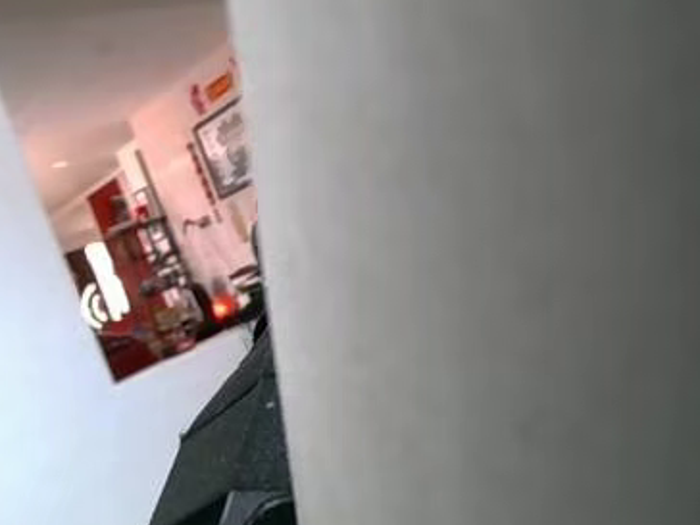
the depth at the point at (499, 397)?
=> It's roughly 2.1in from the lens.
the depth at the point at (275, 512)?
=> It's roughly 2.8in from the lens.
the depth at the point at (554, 456)?
=> It's roughly 2.2in from the lens.
the depth at the point at (375, 456)?
=> It's roughly 2.4in from the lens.
the depth at the point at (585, 68)?
=> It's roughly 1.7in from the lens.
the depth at the point at (262, 504)?
=> It's roughly 2.8in from the lens.
